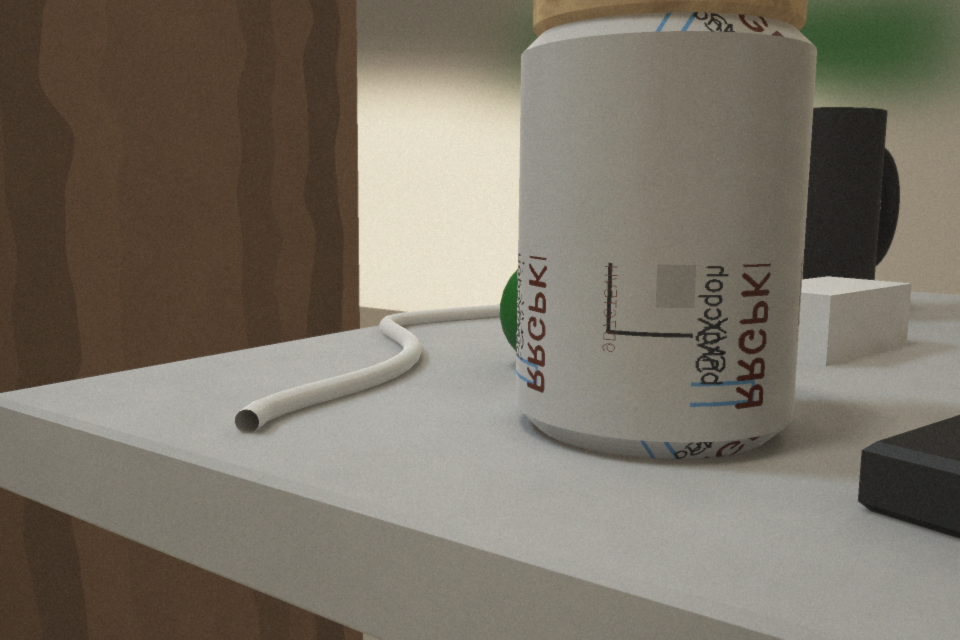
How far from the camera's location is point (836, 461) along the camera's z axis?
0.215 meters

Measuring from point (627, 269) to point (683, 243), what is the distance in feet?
0.046

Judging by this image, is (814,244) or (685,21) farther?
(814,244)

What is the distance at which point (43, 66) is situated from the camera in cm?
61.3

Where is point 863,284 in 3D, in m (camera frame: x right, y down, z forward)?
(0.162, -0.015, 0.368)

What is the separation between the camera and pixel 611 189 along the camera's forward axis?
8.02 inches

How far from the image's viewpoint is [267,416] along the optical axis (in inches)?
9.43

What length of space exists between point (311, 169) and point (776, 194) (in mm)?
673

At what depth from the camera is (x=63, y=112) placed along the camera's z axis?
2.059ft

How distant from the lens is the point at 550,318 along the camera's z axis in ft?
0.720

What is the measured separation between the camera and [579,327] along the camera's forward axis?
0.213 metres

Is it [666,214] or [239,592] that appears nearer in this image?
[666,214]

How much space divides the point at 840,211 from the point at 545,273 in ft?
0.910

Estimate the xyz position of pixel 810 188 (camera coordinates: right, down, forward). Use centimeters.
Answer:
(16.6, -6.6, 44.0)

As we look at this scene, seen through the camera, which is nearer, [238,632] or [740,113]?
[740,113]

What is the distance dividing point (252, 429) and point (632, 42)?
0.139 m

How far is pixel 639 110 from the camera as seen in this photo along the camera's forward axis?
0.653 feet
